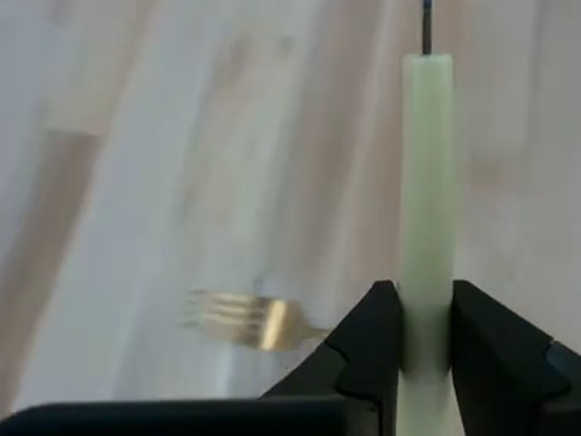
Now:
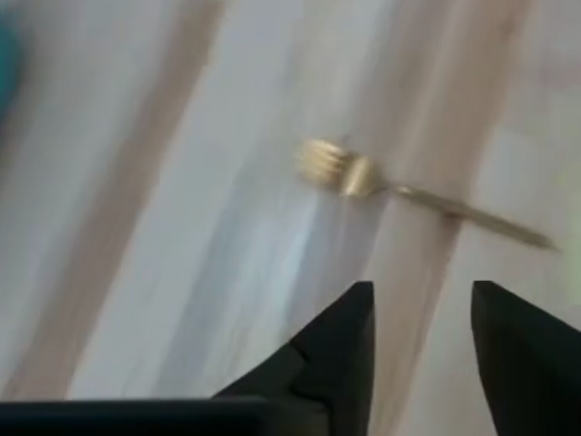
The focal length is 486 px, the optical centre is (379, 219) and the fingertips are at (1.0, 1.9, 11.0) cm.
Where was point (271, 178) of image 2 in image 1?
[169, 338]
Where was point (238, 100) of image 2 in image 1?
[122, 250]
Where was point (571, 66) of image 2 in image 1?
[500, 162]
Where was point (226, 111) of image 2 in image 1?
[109, 264]
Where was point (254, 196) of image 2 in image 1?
[151, 360]
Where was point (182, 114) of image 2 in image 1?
[55, 275]
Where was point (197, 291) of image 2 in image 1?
out of view
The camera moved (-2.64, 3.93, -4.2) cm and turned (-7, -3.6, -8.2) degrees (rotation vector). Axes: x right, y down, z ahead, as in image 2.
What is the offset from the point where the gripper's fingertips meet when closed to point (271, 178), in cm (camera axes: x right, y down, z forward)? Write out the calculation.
In image 1: (169, 338)
Lens distortion: small
Corrected for the turn = (169, 338) rotated by (7, 3.6, 8.2) degrees = (198, 247)
Shift in x = 198 − 271 = -73 px
Pixels from centre = 198 − 379 = -181 px
Depth = (focal length × move right − pixels from centre × move ahead) ÷ shift = (486 × (-2.64) − (-181) × (-4.2)) ÷ (-73) = (-1283.04 − 760.2) ÷ (-73) = -2043.24 ÷ (-73) = 28.0 cm
Right of the camera = (x − centre x) × depth ÷ focal length = (271 − 379) × 28.0 ÷ 486 = -6.2 cm
Down from the camera = (y − centre y) × depth ÷ focal length = (178 − 219) × 28.0 ÷ 486 = -2.4 cm
Offset = (right, down, depth) − fingertips = (-6.2, -2.4, 28.0) − (1.0, 1.9, 11.0) = (-7.2, -4.3, 17.0) cm
If I closed now, would that point be between the fingertips? no
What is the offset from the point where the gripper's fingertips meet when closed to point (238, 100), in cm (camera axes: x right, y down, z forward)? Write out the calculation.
In image 1: (122, 250)
Lens distortion: small
Corrected for the turn = (122, 250) rotated by (7, 3.6, 8.2) degrees = (161, 157)
Shift in x = 161 − 238 = -77 px
Pixels from centre = 161 − 379 = -218 px
Depth = (focal length × move right − pixels from centre × move ahead) ÷ shift = (486 × (-2.64) − (-218) × (-4.2)) ÷ (-77) = (-1283.04 − 915.6) ÷ (-77) = -2198.64 ÷ (-77) = 28.6 cm
Right of the camera = (x − centre x) × depth ÷ focal length = (238 − 379) × 28.6 ÷ 486 = -8.3 cm
Down from the camera = (y − centre y) × depth ÷ focal length = (100 − 219) × 28.6 ÷ 486 = -7.0 cm
Offset = (right, down, depth) − fingertips = (-8.3, -7.0, 28.6) − (1.0, 1.9, 11.0) = (-9.3, -8.9, 17.6) cm
If I closed now, would that point be between the fingertips? no
